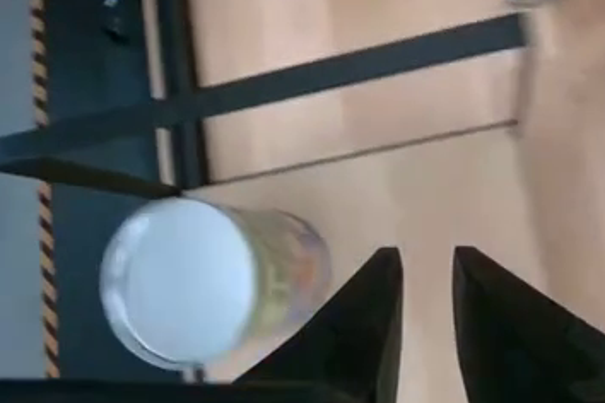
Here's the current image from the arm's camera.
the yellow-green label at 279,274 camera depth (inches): 9
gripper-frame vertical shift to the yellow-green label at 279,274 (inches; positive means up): -3
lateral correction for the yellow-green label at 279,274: left
